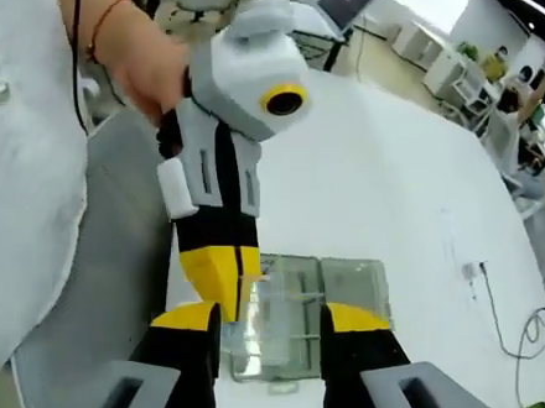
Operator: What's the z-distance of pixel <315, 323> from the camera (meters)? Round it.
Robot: The camera is 0.32 m from pixel <315, 323>.
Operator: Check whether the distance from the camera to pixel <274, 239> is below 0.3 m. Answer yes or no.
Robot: no
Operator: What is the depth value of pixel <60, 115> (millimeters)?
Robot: Its depth is about 157 mm.
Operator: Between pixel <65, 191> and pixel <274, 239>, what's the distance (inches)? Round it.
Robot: The distance is about 12 in.
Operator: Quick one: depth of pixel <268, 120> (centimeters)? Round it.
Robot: 17 cm from the camera.
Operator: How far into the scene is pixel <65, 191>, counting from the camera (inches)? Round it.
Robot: I'd estimate 7 in.
